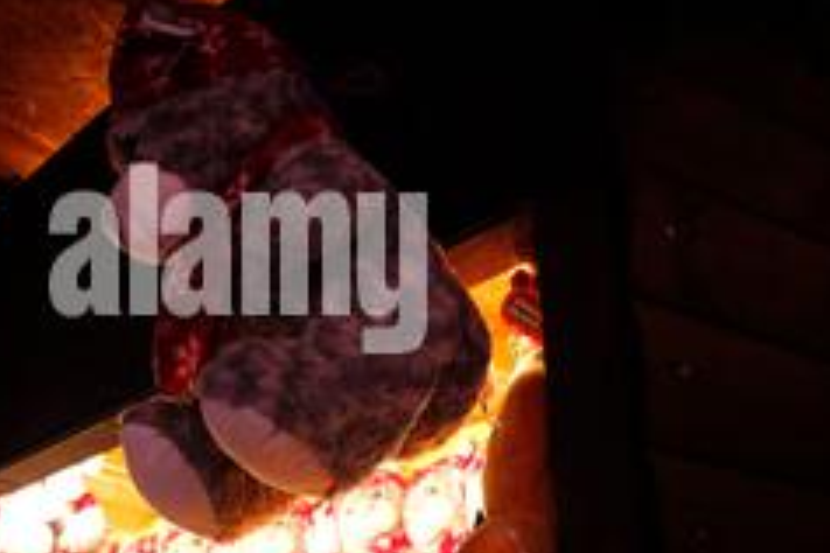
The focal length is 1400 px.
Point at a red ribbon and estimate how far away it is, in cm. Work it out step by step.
Position in the image: (208, 330)
Edges: (162, 393), (299, 113)
Span in pixels = sqrt((299 - 162)^2 + (393 - 113)^2) = 312 px
Physical span ≈ 38.9 cm
Depth = focal length * physical span / span in pixels = 1400 * 38.9 / 312 = 174.6 cm
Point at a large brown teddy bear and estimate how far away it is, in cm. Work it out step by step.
Position in the image: (264, 365)
Edges: (187, 8), (327, 491)
Span in pixels = sqrt((327 - 187)^2 + (491 - 8)^2) = 503 px
Physical span ≈ 59.8 cm
Depth = focal length * physical span / span in pixels = 1400 * 59.8 / 503 = 166.4 cm
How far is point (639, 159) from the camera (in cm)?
168.0
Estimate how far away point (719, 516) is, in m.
1.570
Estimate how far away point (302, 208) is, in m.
1.632
